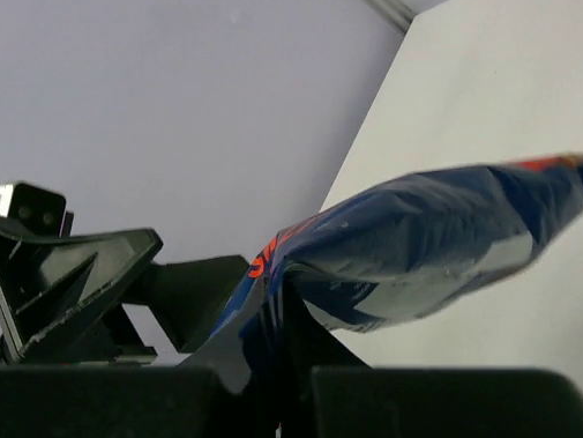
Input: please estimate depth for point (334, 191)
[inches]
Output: approximately 30.9 in
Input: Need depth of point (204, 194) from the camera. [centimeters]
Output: approximately 75.5 cm
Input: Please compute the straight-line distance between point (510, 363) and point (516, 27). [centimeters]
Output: approximately 43.7 cm
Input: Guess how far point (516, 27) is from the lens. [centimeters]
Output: approximately 59.2 cm
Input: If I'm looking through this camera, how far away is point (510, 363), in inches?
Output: approximately 15.1 in
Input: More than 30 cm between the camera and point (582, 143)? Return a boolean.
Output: true
